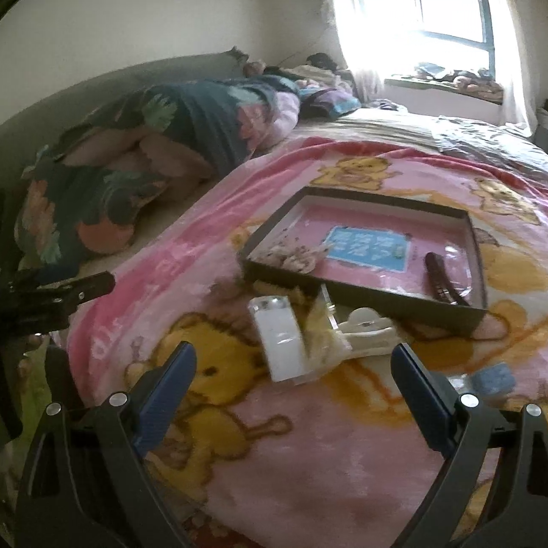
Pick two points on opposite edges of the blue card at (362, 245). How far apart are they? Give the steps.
Physical size ≈ 12.3 cm
Edge pixels: (325, 239), (408, 254)
Size in the image = √((408 - 325)² + (254 - 239)²) = 84 px
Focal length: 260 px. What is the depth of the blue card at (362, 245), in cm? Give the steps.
Depth = focal length × physical size / size in the image = 260 × 12.3 / 84 = 38.1 cm
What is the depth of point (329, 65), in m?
2.007
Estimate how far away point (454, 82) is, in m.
1.728
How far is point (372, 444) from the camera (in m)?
0.172
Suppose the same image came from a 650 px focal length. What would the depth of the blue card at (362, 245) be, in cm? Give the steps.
Depth = focal length × physical size / size in the image = 650 × 12.3 / 84 = 95.2 cm
